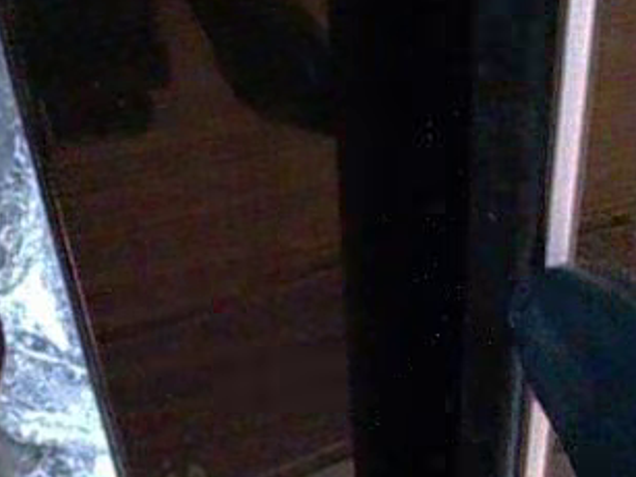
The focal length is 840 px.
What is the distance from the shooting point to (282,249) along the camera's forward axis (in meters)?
0.120

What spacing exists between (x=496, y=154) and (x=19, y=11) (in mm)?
59

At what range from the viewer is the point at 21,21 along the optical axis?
0.094 metres

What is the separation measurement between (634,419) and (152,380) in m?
0.071

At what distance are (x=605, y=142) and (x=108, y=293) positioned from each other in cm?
7.0

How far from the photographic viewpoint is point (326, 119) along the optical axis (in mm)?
112

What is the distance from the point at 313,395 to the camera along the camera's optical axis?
13.6 centimetres

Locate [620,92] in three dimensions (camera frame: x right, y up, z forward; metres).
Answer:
(0.038, 0.019, 0.113)

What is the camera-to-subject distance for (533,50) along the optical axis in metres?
0.096

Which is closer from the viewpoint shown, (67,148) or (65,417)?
(67,148)

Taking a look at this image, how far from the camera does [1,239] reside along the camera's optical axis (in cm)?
30.1

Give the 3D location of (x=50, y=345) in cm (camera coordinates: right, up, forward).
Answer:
(-9.8, -3.9, 29.7)

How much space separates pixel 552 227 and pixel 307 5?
40mm

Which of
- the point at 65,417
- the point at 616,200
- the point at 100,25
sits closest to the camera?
the point at 100,25

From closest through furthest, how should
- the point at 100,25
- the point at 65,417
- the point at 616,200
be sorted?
the point at 100,25
the point at 616,200
the point at 65,417

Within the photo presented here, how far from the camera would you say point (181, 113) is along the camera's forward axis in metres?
0.105

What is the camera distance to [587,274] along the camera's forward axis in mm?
94

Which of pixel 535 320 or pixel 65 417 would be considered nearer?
pixel 535 320

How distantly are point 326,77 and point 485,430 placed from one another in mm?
54

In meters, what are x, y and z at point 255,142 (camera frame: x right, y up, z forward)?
(-0.008, 0.013, 0.111)

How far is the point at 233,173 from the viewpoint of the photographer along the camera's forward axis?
112 mm

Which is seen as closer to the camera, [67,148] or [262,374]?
[67,148]
